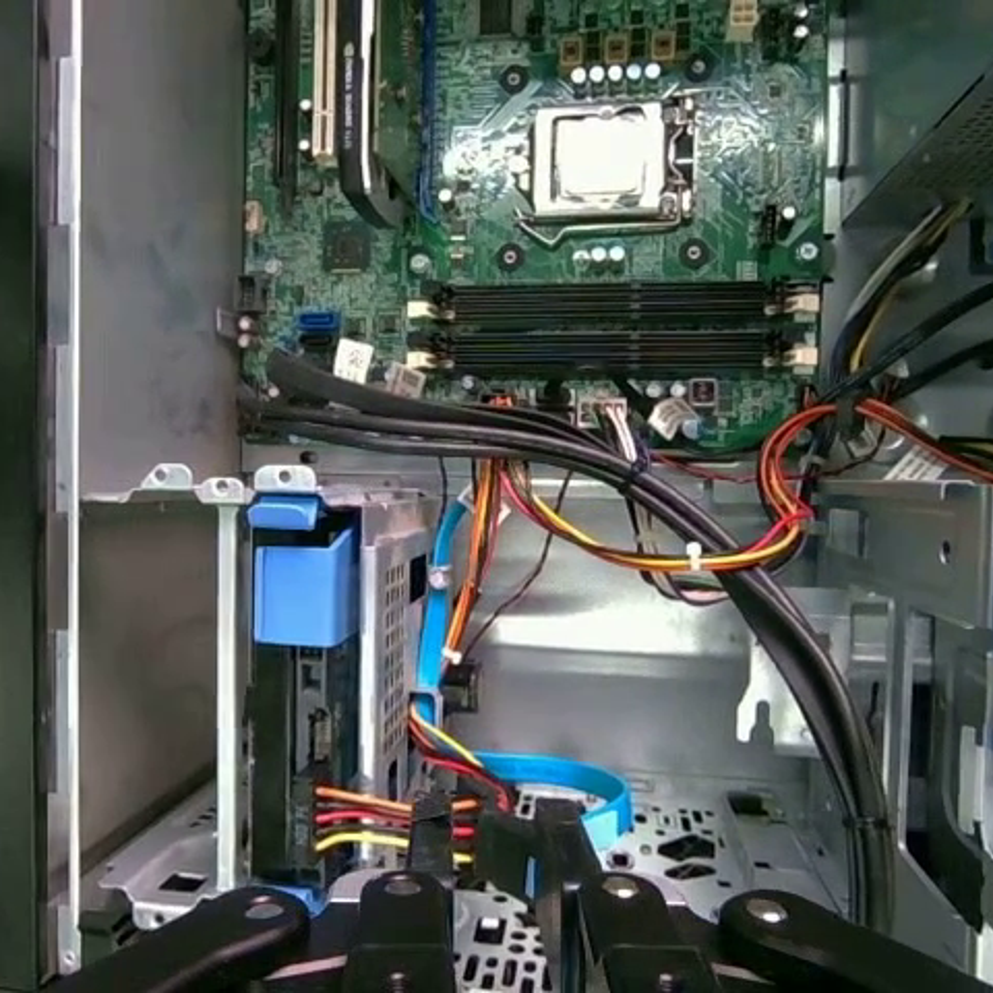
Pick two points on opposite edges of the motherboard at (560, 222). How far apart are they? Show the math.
Real span ≈ 24.4 cm
Edge pixels: (248, 219), (823, 225)
Apparent span = √((823 − 248)² + (225 − 219)²) = 575 px
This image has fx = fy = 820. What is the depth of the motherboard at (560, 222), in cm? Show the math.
Depth = focal length × real span / apparent span = 820 × 24.4 / 575 = 34.8 cm
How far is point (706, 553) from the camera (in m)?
0.259
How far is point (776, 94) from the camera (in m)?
0.329
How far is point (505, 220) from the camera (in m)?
0.351
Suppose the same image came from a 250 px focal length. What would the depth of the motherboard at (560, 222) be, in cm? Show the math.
Depth = focal length × real span / apparent span = 250 × 24.4 / 575 = 10.6 cm
